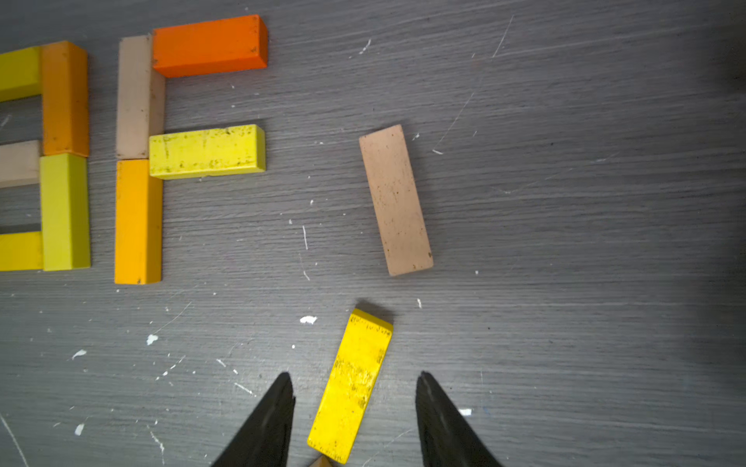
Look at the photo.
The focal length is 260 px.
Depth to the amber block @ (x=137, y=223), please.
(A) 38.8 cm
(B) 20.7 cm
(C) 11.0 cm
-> B
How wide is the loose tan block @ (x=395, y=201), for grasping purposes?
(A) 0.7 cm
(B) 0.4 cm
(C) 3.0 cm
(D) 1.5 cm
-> C
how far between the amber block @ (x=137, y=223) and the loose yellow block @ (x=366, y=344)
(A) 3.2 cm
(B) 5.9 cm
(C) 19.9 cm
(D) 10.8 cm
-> C
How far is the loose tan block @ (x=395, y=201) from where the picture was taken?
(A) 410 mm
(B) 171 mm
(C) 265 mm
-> B
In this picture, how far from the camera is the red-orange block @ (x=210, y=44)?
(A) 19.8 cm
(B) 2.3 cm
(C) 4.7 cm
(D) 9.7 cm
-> A
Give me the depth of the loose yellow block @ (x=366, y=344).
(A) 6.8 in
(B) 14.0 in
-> A
